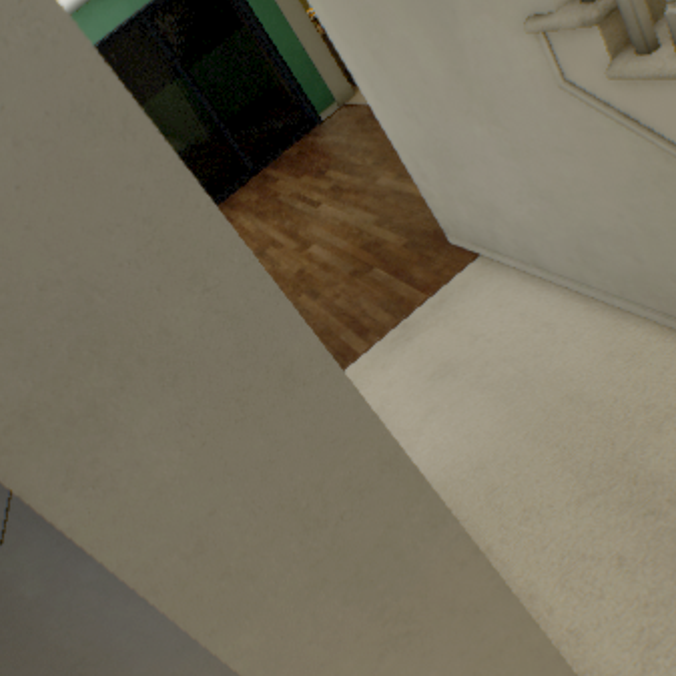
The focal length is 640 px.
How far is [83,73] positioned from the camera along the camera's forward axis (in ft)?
2.18

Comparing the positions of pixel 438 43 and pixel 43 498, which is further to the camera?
pixel 438 43

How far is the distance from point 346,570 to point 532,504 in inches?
64.2

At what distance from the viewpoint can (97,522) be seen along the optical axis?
2.85 ft

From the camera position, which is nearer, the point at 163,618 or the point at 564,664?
the point at 564,664

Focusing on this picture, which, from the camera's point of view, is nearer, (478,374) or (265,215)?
(478,374)

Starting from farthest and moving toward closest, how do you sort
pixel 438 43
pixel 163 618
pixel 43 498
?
1. pixel 438 43
2. pixel 163 618
3. pixel 43 498

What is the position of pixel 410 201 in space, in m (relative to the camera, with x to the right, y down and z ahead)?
(0.52, -1.03, 4.81)

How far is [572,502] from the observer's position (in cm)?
247

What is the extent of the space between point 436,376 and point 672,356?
1.04 m

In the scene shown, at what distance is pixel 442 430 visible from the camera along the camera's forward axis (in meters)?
3.03

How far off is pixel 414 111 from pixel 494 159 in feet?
1.75

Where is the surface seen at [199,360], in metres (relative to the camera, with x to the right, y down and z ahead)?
(-0.19, 0.03, 0.85)

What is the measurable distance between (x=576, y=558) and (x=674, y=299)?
1.06 m

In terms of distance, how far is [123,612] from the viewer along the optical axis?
1785 millimetres

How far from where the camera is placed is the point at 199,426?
0.88m

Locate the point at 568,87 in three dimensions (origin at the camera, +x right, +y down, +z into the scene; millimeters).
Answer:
(749, -834, 2152)

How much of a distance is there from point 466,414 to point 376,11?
1844 millimetres

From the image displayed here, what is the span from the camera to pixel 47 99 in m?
0.66

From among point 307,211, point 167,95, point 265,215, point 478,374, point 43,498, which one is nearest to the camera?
point 43,498

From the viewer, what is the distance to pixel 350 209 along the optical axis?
5279mm

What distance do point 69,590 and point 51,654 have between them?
207 mm

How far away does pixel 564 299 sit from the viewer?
3221 millimetres
